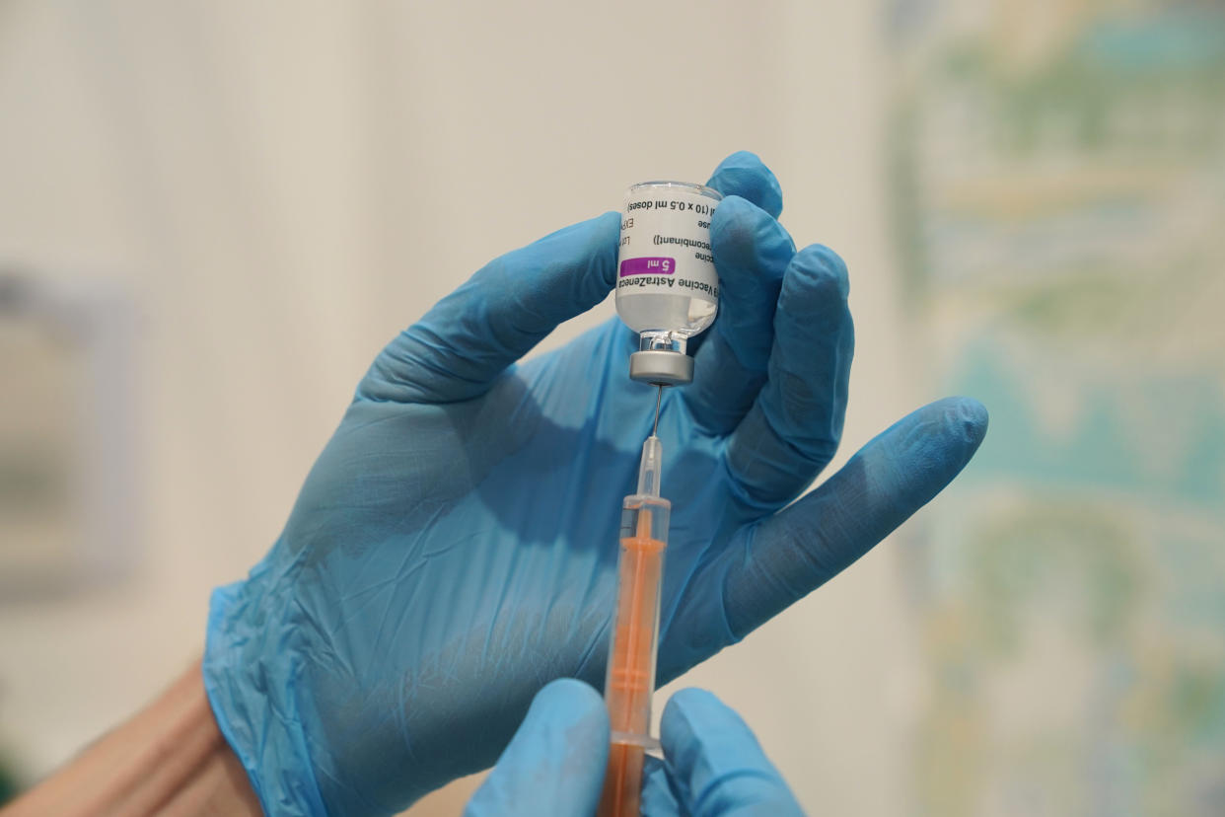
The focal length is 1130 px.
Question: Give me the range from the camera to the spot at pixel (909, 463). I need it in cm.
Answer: 26.3 centimeters

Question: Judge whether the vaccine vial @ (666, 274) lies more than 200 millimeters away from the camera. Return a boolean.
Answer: True

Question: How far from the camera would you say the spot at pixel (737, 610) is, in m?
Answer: 0.281 meters

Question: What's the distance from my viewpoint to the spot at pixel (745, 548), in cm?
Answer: 28.3 centimeters

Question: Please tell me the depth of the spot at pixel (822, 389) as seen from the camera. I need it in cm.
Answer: 26.3 centimeters

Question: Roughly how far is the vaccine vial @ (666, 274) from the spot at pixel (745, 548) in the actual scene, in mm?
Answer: 77 millimeters

